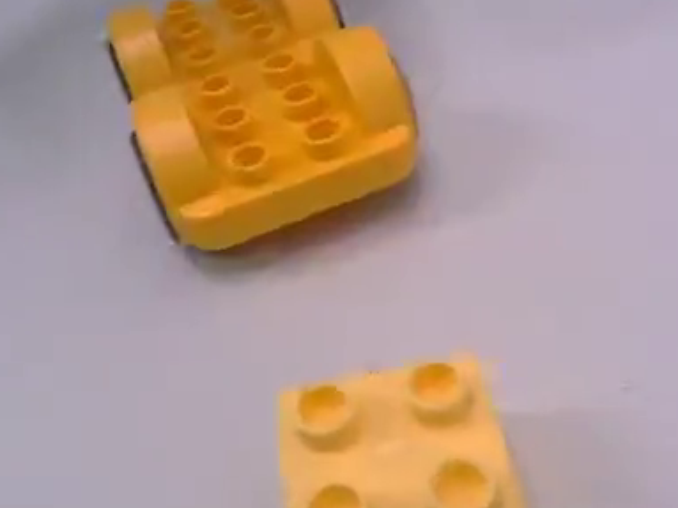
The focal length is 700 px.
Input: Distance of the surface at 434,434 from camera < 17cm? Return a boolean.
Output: true
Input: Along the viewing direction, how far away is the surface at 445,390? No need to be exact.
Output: 10cm
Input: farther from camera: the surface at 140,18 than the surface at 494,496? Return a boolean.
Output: true
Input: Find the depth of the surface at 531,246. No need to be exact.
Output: 15cm
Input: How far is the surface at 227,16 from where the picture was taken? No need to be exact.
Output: 18cm
